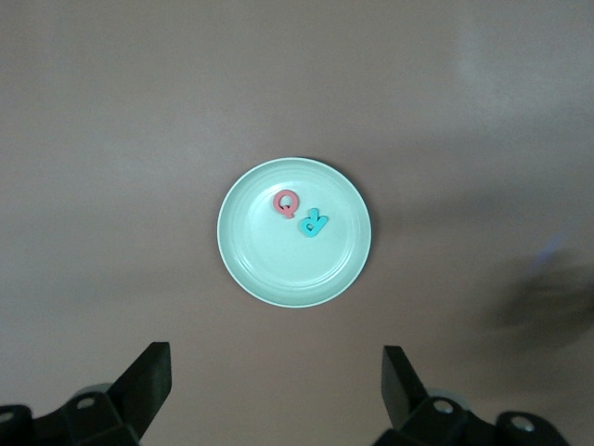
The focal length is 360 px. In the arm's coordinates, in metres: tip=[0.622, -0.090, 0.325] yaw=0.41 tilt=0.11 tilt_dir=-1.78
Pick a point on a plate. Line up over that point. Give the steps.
Plate: at (293, 228)
Where the gripper would land: (307, 231)
Gap right in the picture: about -0.018 m
Gap up in the picture: about 0.004 m
Picture right, in the arm's axes = (cos(yaw), sin(yaw)) = (cos(0.41), sin(0.41)) = (0.917, 0.399)
Picture up, in the arm's axes = (-sin(yaw), cos(yaw)) = (-0.399, 0.917)
Move = gap right * picture right + gap up * picture up = -0.018 * (0.917, 0.399) + 0.004 * (-0.399, 0.917) = (-0.018, -0.004) m
Target = tip + move = (0.622, -0.090) + (-0.018, -0.004) = (0.604, -0.094) m
Length of the move = sqrt((-0.018)^2 + (-0.004)^2) = 0.018 m
Already lined up (within 0.02 m)? 0.018 < 0.02, so yes
